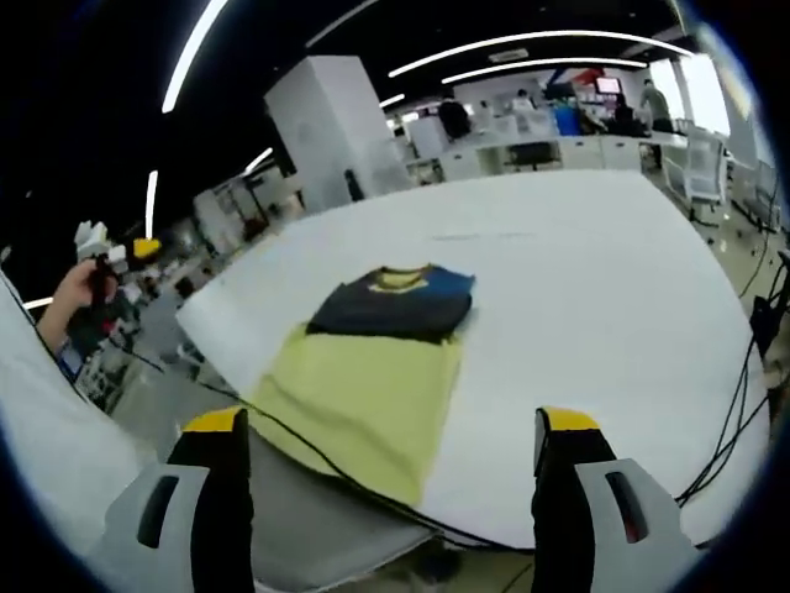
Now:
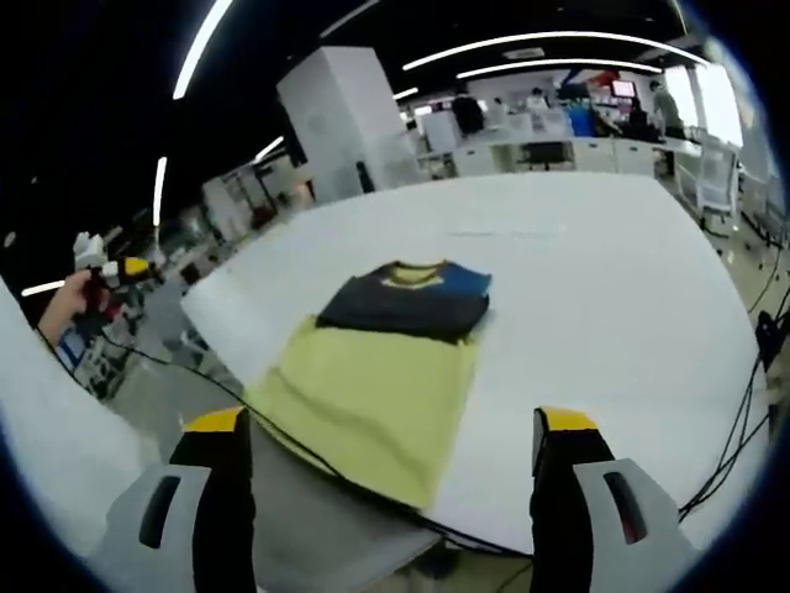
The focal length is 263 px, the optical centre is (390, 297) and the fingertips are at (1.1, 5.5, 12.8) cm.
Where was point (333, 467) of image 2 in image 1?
[327, 467]
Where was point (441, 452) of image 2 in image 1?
[428, 450]
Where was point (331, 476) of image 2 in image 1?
[325, 476]
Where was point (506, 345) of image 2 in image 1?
[490, 343]
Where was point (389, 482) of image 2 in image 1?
[380, 480]
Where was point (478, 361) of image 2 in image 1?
[462, 360]
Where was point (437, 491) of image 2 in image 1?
[425, 487]
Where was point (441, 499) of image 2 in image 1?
[429, 495]
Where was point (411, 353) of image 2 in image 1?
[397, 355]
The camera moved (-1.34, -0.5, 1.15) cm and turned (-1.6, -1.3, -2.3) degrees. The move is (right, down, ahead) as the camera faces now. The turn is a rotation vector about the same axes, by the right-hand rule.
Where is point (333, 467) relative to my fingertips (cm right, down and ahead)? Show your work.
In image 1: (327, 467)
Lens distortion: too large to triangulate
Depth ≈ 26.2 cm
Right of the camera ≈ -6.8 cm
Down from the camera ≈ 20.5 cm
From the fingertips = (right, down, depth) - fingertips = (-6.8, 20.5, 26.2) - (1.1, 5.5, 12.8) = (-7.9, 15.0, 13.4) cm
Between the fingers? no
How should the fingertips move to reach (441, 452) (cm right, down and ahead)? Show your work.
In image 1: (428, 450)
Lens distortion: too large to triangulate
Depth ≈ 24.0 cm
Right of the camera ≈ 5.4 cm
Down from the camera ≈ 16.5 cm
From the fingertips = (right, down, depth) - fingertips = (5.4, 16.5, 24.0) - (1.1, 5.5, 12.8) = (4.3, 11.0, 11.2) cm
Between the fingers? no
